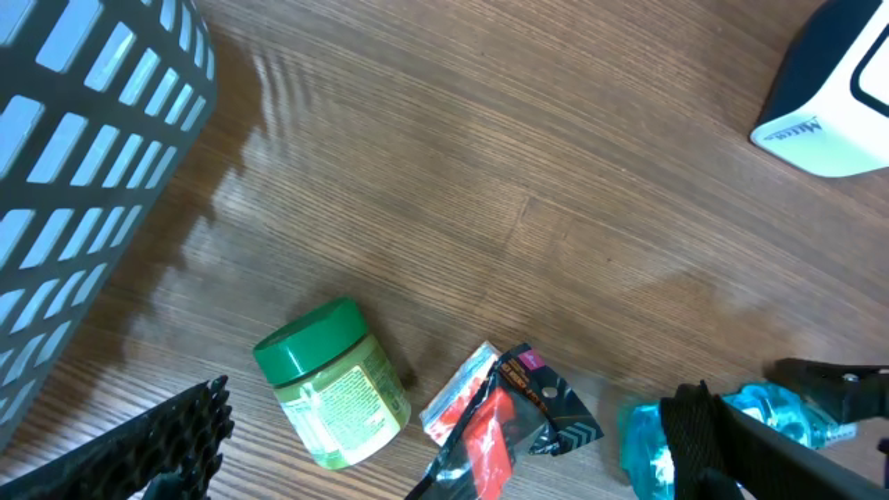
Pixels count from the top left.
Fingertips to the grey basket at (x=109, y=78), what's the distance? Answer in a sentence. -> It measures 16.1 cm.
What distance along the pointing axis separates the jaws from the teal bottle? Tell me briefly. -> 16.2 cm from the fingertips.
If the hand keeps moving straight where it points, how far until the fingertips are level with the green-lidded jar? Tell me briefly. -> Roughly 12.1 cm.
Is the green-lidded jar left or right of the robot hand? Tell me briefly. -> My answer: left.
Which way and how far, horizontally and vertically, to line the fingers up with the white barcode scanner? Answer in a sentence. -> Jog 25.5 cm to the right and 1.5 cm up.
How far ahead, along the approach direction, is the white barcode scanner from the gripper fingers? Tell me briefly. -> 23.6 cm along the approach axis.
